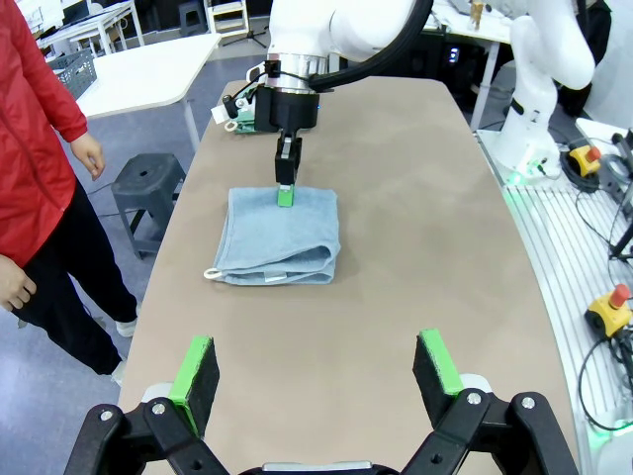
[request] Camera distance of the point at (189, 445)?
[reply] approximately 3.0 in
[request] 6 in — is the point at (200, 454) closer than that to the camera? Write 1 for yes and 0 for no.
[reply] 1
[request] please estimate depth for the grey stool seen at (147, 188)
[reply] approximately 52.1 in
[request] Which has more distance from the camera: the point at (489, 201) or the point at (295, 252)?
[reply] the point at (489, 201)
